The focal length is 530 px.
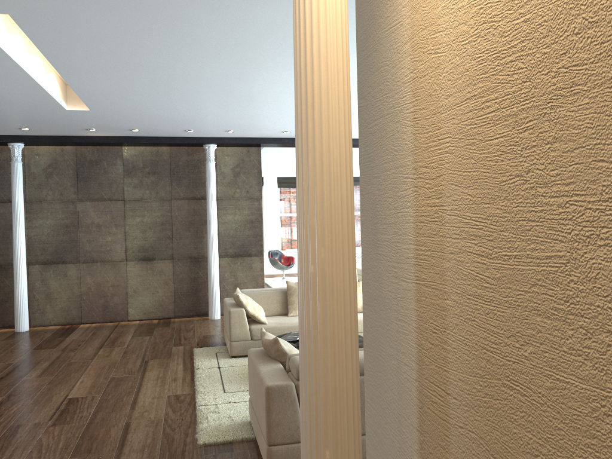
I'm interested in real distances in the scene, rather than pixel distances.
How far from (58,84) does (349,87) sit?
216 inches

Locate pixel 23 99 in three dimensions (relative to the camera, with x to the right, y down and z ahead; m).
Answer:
(-3.11, -1.43, 5.82)

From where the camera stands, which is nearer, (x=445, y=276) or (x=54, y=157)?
(x=445, y=276)

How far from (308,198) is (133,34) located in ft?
10.2

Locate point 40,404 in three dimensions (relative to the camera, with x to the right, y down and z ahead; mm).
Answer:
(-2381, 1567, 4750)

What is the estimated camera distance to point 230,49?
14.2 ft

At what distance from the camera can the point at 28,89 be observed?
17.7 ft

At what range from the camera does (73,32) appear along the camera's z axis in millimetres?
3868

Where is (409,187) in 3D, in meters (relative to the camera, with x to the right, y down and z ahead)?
(0.31, -0.13, 1.60)

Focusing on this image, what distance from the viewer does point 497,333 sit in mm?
1162

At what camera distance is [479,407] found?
1.24 metres

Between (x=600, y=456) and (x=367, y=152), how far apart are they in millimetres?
1301

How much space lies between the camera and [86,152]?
8.62 meters

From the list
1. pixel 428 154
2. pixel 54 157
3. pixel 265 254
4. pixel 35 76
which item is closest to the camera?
pixel 428 154

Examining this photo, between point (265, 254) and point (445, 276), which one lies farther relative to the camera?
point (265, 254)

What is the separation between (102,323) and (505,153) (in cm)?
860

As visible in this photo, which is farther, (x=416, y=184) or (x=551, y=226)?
(x=416, y=184)

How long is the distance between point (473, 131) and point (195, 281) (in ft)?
26.8

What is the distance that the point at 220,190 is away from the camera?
9094 mm

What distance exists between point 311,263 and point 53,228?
8152 mm

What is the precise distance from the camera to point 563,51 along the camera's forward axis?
936 mm

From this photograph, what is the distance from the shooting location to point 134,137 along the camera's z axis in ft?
27.4

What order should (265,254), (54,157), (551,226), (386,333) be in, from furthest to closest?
(265,254) → (54,157) → (386,333) → (551,226)
